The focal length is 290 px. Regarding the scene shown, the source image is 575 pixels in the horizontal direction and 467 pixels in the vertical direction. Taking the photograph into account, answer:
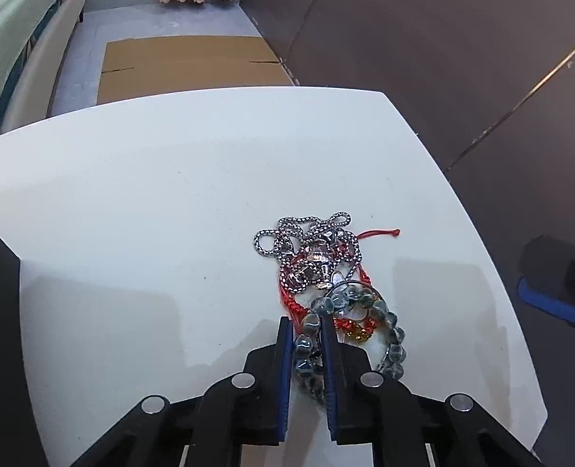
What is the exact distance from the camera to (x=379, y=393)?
0.067 meters

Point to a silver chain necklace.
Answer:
[304, 246]

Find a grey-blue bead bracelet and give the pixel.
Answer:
(392, 346)

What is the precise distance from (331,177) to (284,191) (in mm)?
36

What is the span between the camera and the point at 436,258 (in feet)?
0.608

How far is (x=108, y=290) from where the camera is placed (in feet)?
0.368

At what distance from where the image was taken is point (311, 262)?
0.151 m

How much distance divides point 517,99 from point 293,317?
0.584m

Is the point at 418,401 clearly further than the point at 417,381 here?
No

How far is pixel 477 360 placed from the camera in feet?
0.518

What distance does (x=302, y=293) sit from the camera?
14.4cm

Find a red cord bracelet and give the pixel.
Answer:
(292, 303)

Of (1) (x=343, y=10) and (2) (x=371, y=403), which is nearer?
(2) (x=371, y=403)

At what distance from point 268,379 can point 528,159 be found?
23.29 inches

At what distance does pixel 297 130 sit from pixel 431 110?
535mm

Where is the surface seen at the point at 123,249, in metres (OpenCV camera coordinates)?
(-0.078, 0.006, 0.123)

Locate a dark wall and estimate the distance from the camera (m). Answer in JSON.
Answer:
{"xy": [495, 41], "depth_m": 0.380}

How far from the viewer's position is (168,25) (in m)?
0.979

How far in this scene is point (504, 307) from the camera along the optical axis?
0.616 ft

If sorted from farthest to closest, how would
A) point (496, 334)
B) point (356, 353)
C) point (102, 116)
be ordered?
point (496, 334), point (102, 116), point (356, 353)

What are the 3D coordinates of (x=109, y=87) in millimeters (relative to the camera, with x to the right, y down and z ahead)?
(-568, -469, 723)

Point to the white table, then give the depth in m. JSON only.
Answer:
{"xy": [137, 212], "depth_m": 0.133}
